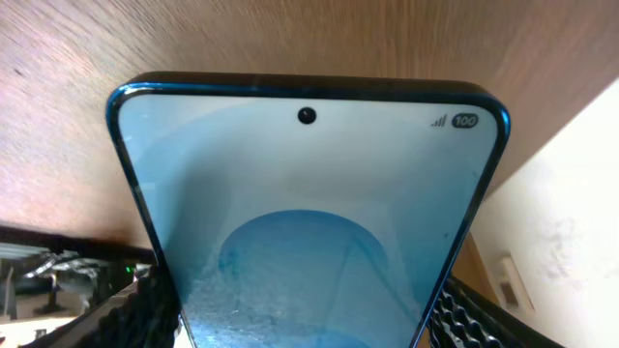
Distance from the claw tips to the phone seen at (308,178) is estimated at 1.7 in.
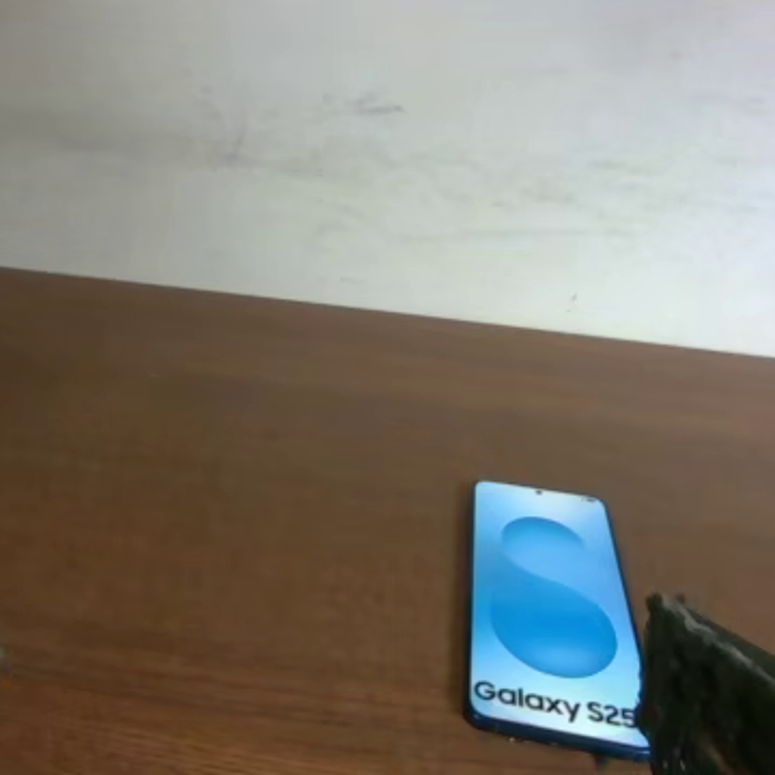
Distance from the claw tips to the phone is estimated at 9.9 in.
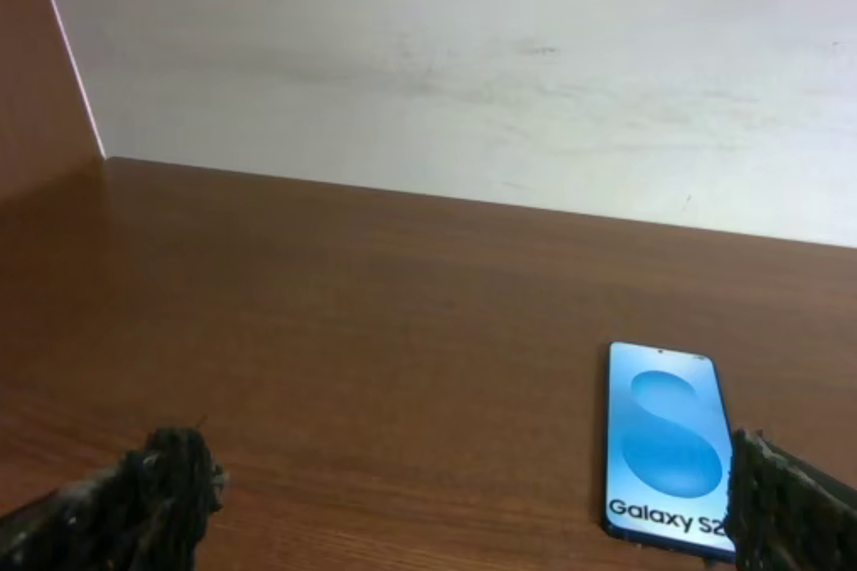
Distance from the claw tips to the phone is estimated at 10.6 in.
